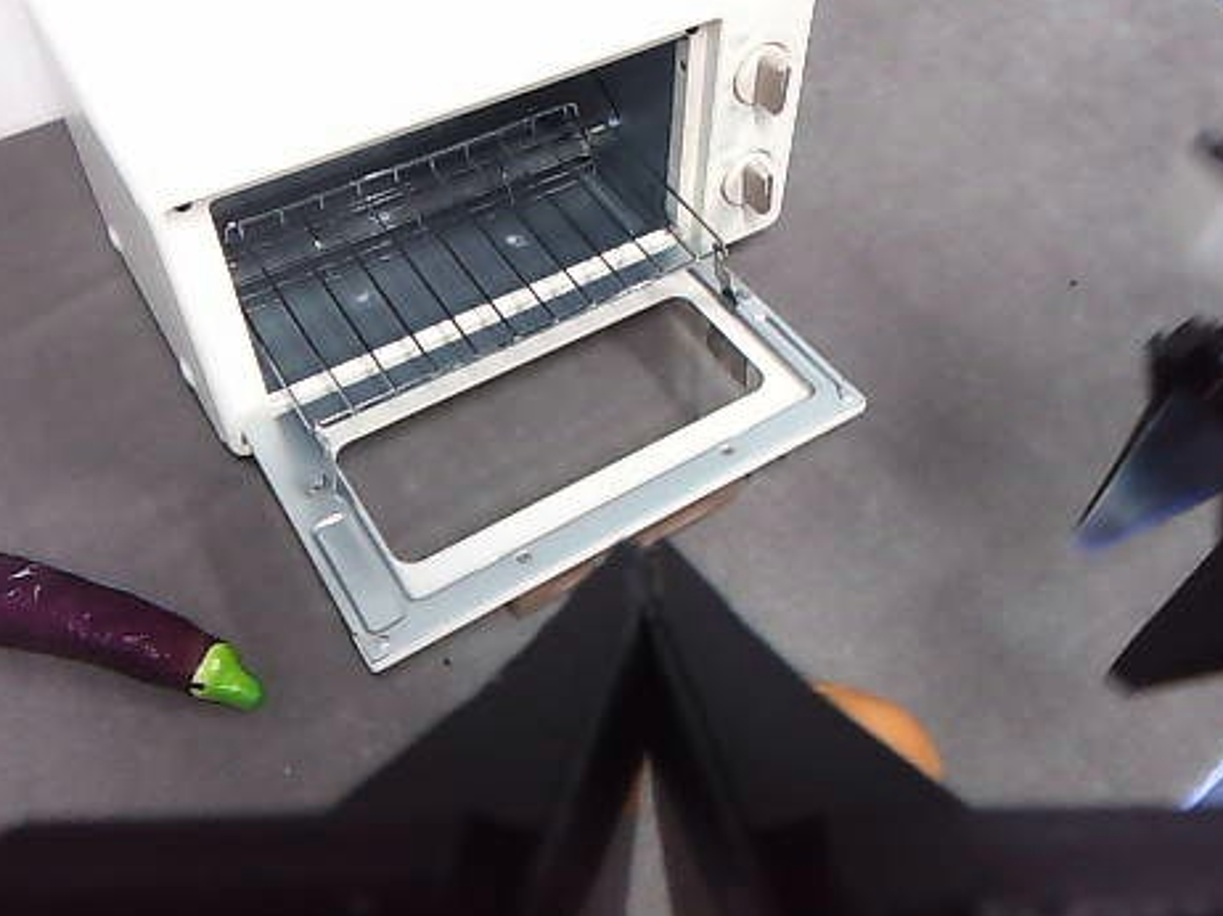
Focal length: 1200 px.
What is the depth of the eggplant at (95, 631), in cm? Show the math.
Real size ~ 3.4 cm
Edges: (88, 659), (107, 585)
Apparent size = sqrt((107 - 88)**2 + (659 - 585)**2) = 76 px
Depth = focal length * real size / apparent size = 1200 * 3.4 / 76 = 53.7 cm
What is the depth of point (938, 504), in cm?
65.4
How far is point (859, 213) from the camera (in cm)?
80.7
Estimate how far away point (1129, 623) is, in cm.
61.1
